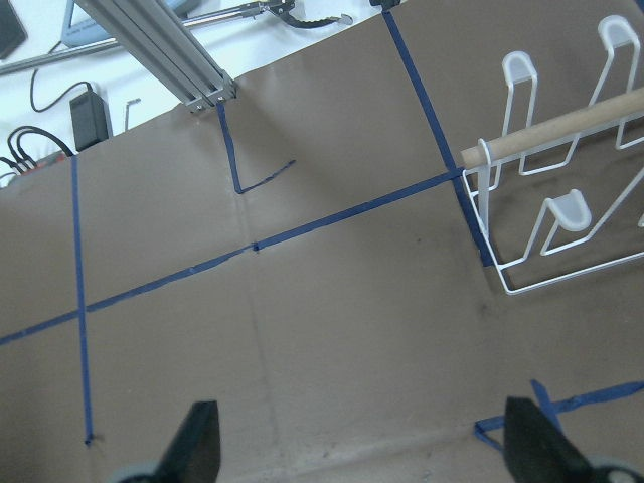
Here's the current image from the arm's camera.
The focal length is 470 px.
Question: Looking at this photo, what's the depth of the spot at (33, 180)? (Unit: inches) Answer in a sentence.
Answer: The spot at (33, 180) sits 27.4 in from the camera.

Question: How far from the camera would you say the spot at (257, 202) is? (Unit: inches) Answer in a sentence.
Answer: The range from the camera to the spot at (257, 202) is 21.9 in.

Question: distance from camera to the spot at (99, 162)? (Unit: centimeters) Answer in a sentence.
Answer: From the viewpoint of this photo, the spot at (99, 162) is 66.0 cm away.

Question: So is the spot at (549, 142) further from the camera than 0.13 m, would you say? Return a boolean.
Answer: true

